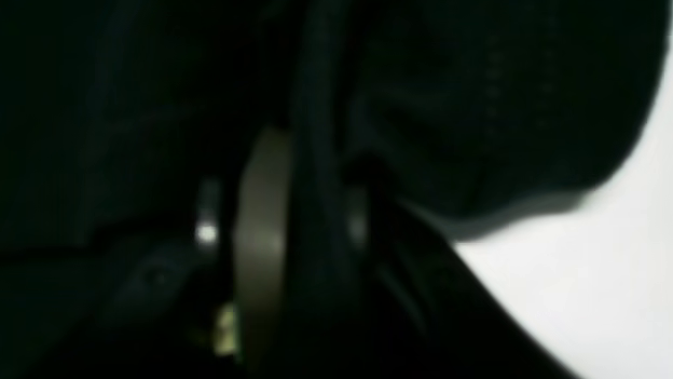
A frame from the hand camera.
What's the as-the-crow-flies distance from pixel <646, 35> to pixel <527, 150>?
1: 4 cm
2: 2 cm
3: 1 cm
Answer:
1
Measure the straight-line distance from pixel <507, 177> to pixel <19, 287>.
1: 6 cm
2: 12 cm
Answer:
2
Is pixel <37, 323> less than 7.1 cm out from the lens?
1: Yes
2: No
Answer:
2
